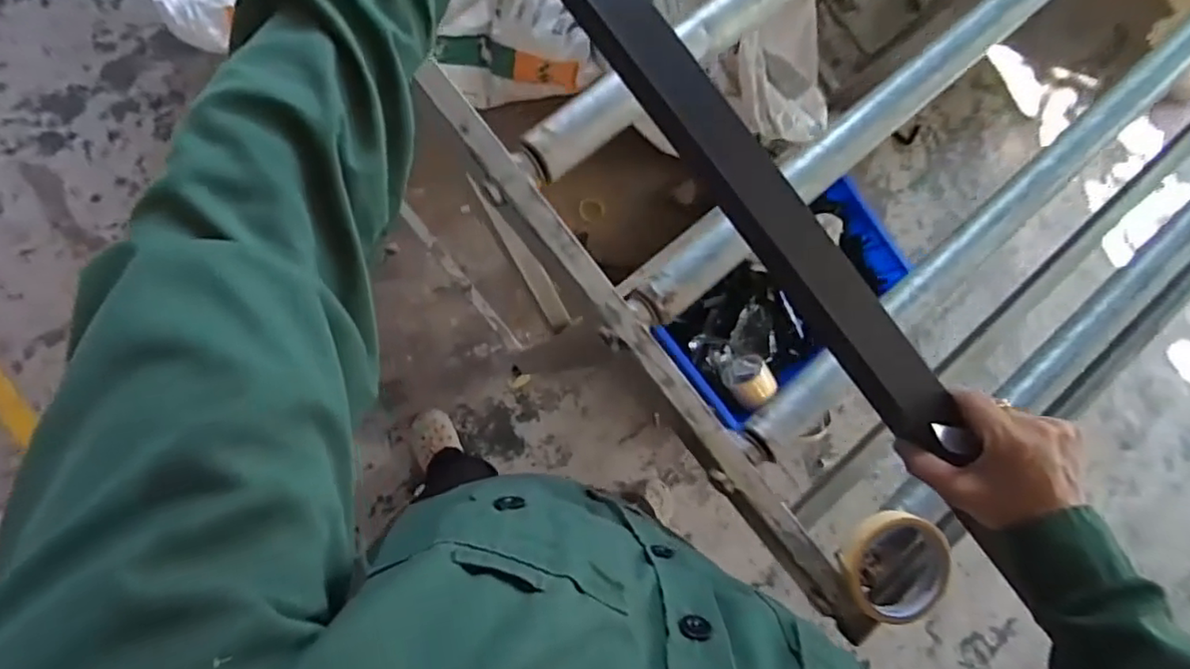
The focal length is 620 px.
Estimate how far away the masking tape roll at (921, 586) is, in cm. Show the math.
Opposite edges: (896, 510), (896, 624)
Physical size ~ 9.7 cm
Size in the image = 624 - 510 = 114 px
Distance = focal length * physical size / size in the image = 620 * 9.7 / 114 = 52.8 cm
